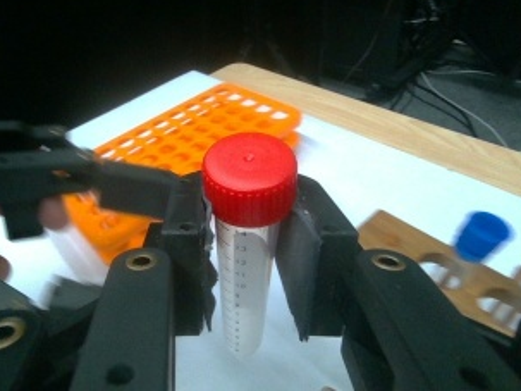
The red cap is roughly 1.9 cm across.
